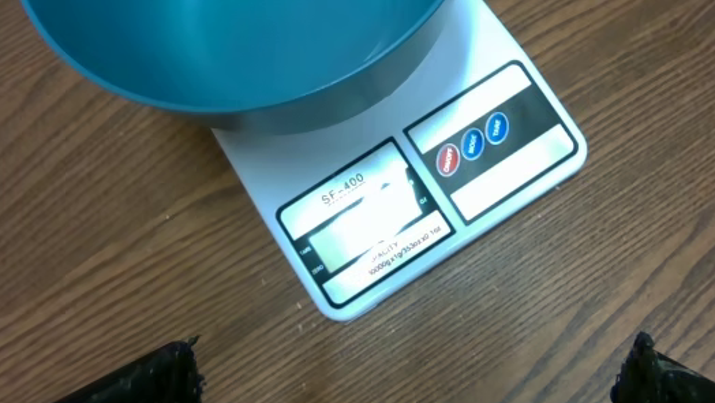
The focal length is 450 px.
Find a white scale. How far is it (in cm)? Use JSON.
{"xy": [380, 190], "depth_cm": 21.2}
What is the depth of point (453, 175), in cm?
21.3
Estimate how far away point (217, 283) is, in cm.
22.7
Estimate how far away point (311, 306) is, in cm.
22.2
